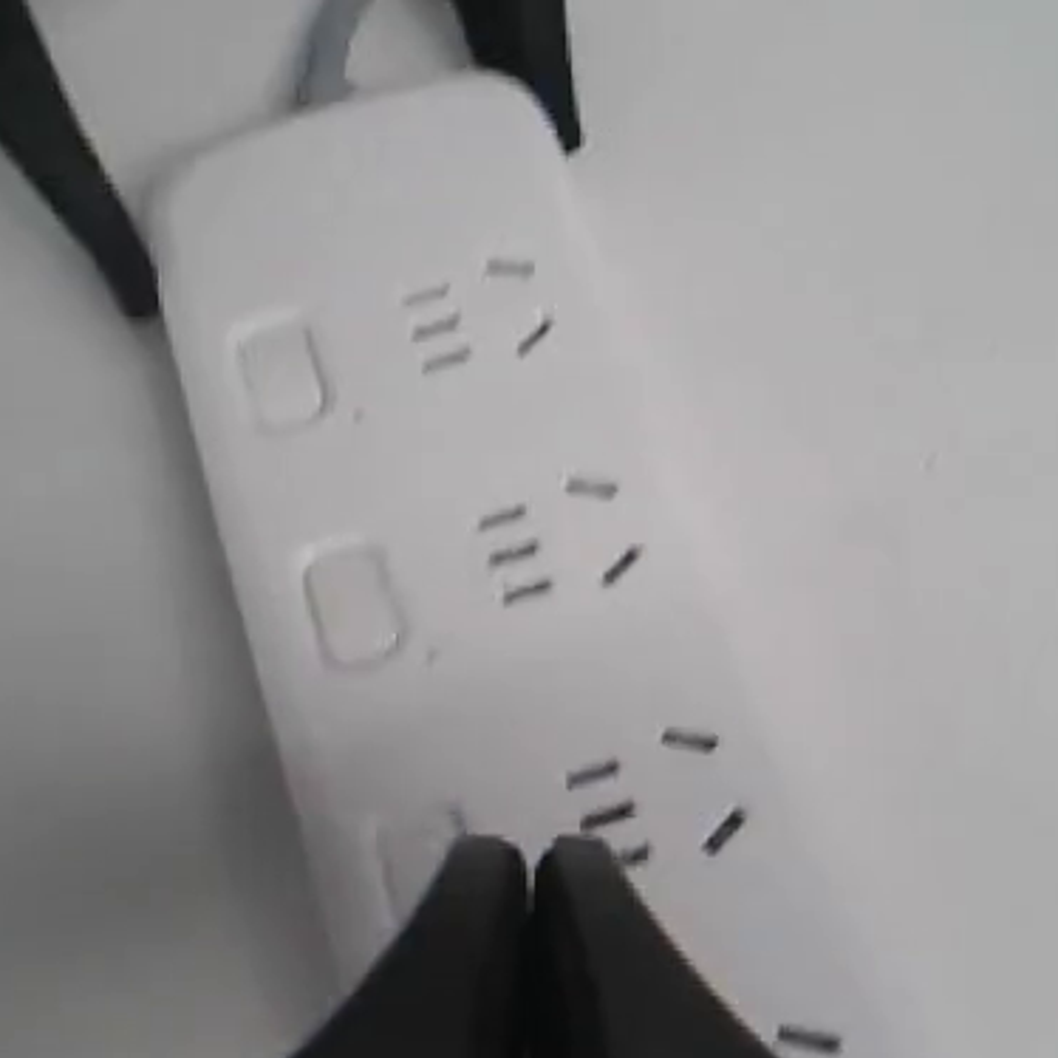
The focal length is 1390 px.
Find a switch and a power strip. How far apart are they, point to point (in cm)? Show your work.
Switch: at (281, 374), depth ≈ 21.6 cm
Power strip: at (485, 629), depth ≈ 19.8 cm
Gap in the image plane ≈ 5.1 cm
Depth gap = 21.6 - 19.8 = 1.8 cm
Total distance = sqrt(gap in the image plane^2 + depth gap^2) = sqrt(5.1^2 + 1.8^2) = 5.4 cm
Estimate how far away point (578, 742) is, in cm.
19.2
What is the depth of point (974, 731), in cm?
21.2
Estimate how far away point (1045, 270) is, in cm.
23.8
